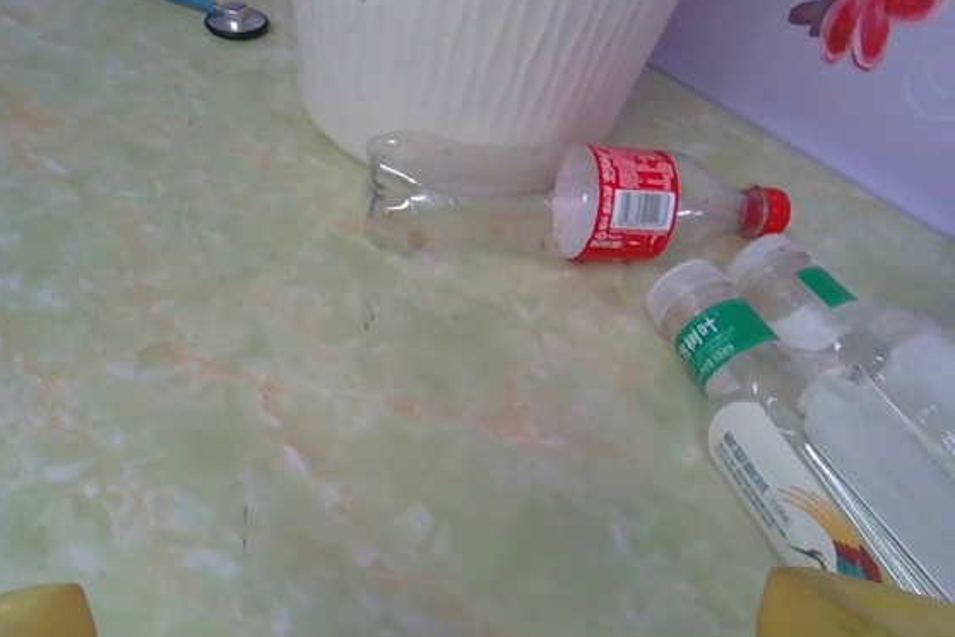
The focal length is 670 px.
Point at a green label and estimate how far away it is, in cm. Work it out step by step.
Location: (728, 329)
Opposite edges: (687, 360), (757, 314)
Size in pixels = sqrt((757 - 687)^2 + (360 - 314)^2) = 84 px
Real size ≈ 3.8 cm
Depth = focal length * real size / size in pixels = 670 * 3.8 / 84 = 30.3 cm
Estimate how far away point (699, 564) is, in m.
0.28
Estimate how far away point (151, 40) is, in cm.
46.6
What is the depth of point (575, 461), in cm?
30.7
